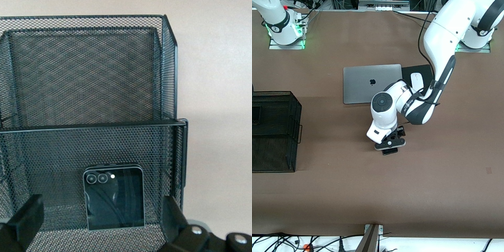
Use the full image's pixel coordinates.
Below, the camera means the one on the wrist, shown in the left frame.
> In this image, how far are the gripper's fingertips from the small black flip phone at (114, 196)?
85 mm
